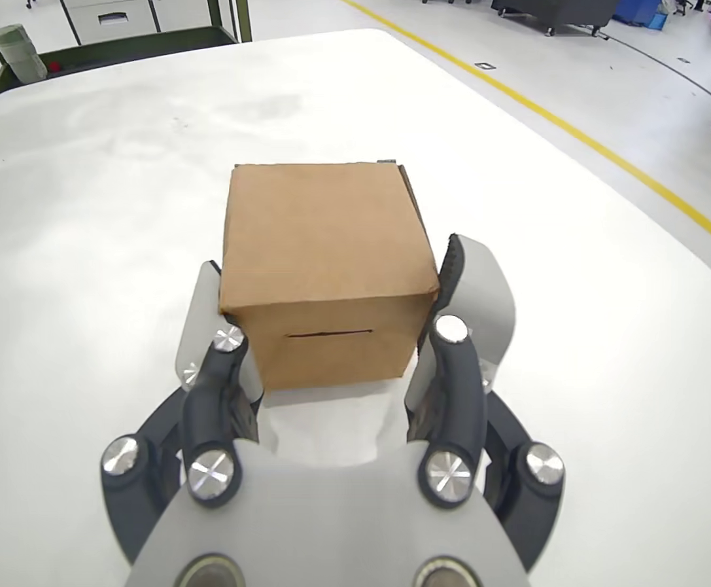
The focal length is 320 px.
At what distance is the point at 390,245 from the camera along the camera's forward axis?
0.117 m

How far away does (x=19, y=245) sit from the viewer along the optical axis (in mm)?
214

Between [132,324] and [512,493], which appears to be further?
[132,324]

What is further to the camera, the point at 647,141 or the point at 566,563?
the point at 647,141

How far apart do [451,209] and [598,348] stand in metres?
0.138

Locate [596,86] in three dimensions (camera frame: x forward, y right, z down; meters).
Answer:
(2.294, 1.969, -1.660)

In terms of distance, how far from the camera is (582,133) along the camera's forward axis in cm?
182.5

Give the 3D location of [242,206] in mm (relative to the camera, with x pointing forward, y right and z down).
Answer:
(124, -47, -36)

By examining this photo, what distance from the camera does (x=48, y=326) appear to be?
0.596 ft

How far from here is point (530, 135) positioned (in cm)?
32.1

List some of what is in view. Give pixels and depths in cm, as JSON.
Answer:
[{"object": "carton", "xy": [325, 253], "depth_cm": 11.2}]

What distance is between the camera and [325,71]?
384 mm

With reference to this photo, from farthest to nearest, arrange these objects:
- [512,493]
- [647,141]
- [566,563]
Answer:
[647,141]
[566,563]
[512,493]

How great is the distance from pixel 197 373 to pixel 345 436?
0.326ft

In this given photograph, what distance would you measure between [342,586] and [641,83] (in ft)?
13.106

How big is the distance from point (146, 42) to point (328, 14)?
2.949m

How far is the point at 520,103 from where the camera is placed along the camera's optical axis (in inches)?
78.23

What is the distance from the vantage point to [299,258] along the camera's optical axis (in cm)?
11.0
